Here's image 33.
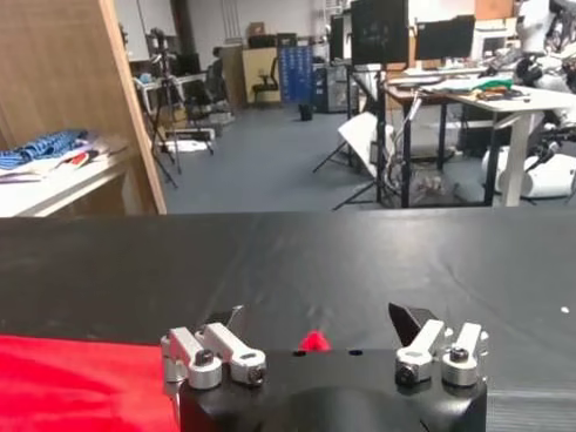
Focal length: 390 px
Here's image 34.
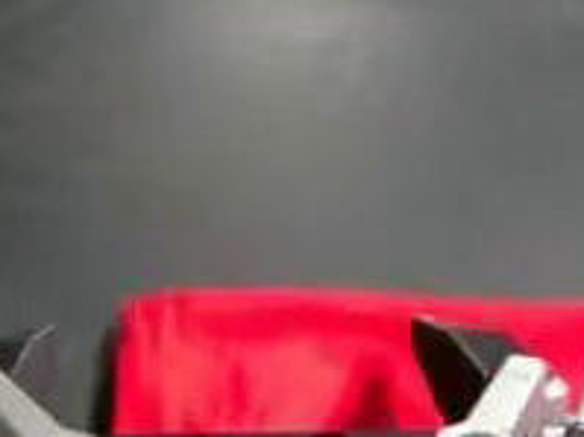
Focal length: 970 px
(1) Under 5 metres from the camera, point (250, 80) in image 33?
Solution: no
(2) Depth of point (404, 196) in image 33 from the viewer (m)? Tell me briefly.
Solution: I'd say 2.24 metres.
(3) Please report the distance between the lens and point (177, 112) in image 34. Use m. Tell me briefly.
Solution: About 0.29 metres.
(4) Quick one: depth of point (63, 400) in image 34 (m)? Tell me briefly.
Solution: It's about 0.22 metres away.
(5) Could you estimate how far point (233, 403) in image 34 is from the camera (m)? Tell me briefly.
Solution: Its depth is about 0.22 metres.
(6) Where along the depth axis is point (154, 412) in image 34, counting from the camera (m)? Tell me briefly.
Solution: Around 0.22 metres.
